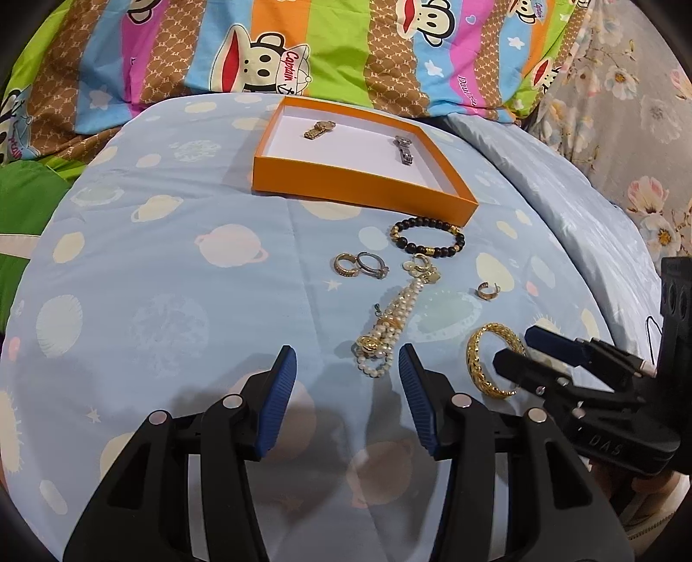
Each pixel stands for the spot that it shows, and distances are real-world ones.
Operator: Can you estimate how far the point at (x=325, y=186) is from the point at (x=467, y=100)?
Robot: 65.4 centimetres
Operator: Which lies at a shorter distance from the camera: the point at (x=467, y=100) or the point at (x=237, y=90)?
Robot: the point at (x=237, y=90)
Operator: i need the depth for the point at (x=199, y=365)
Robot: 11.7 centimetres
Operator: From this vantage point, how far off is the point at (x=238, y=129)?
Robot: 26.8 centimetres
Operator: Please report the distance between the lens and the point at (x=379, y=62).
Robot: 46.2 centimetres
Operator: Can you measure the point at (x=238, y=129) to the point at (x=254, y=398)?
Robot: 30.9 centimetres
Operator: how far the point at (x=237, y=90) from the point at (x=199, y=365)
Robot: 52.8 centimetres
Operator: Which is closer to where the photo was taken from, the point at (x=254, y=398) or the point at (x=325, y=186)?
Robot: the point at (x=254, y=398)
